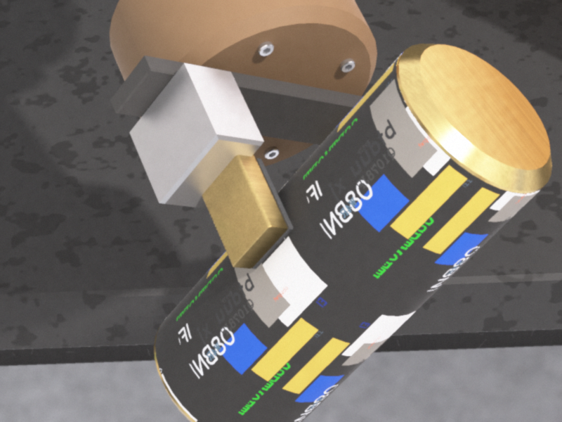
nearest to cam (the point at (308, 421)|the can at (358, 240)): the can at (358, 240)
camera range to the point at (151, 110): 48.3 cm
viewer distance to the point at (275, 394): 48.6 cm
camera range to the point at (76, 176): 70.9 cm
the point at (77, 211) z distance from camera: 68.9 cm
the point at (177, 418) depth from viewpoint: 173.9 cm
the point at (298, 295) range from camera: 46.5 cm
